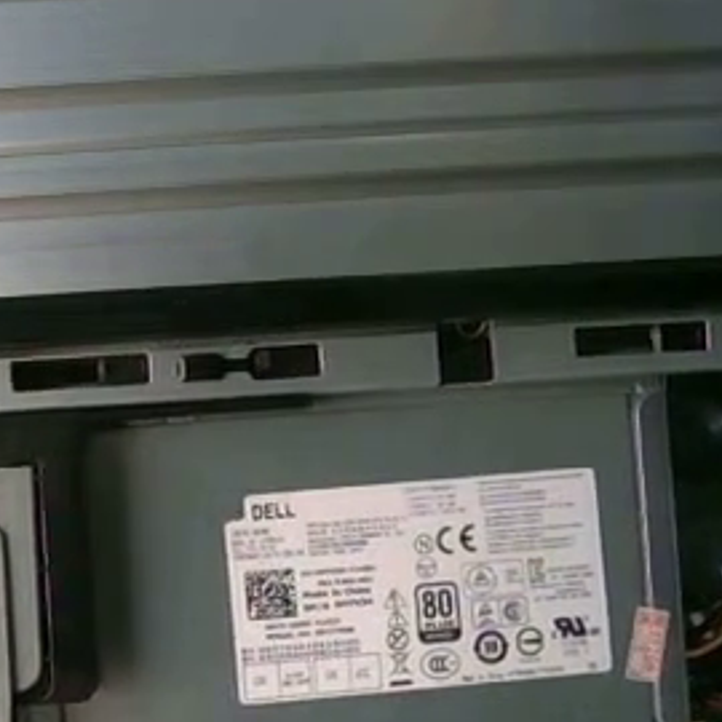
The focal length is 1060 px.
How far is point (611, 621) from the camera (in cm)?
21.8
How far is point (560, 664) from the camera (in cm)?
21.8
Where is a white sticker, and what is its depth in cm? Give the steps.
Position in the image: (413, 586)
Edge pixels: (230, 602), (603, 569)
Apparent size = √((603 - 230)² + (602 - 569)²) = 374 px
True size ≈ 7.8 cm
Depth = focal length × true size / apparent size = 1060 × 7.8 / 374 = 22.1 cm
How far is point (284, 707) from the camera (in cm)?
21.6
